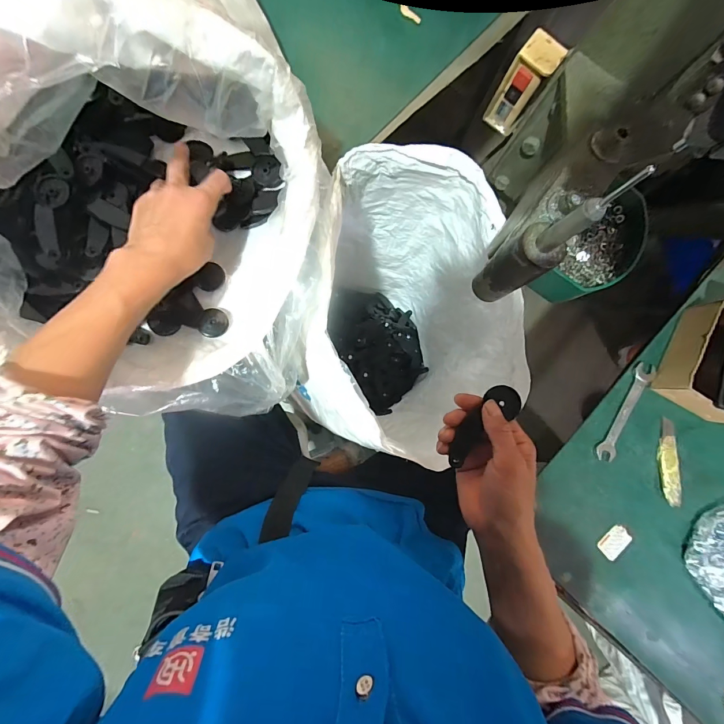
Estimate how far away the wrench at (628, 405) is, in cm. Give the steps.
Edges: (648, 364), (601, 461)
Physical size across the view ≈ 14.2 cm
Size in the image = √((648 - 601)² + (461 - 364)²) = 108 px
Focal length ≈ 350 px
Distance = focal length · physical size / size in the image = 350 · 14.2 / 108 = 46.0 cm
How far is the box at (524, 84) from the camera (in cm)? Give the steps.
Edges: (553, 38), (489, 126)
Physical size across the view ≈ 13.4 cm
Size in the image = √((553 - 489)² + (126 - 38)²) = 109 px
Distance = focal length · physical size / size in the image = 350 · 13.4 / 109 = 43.0 cm
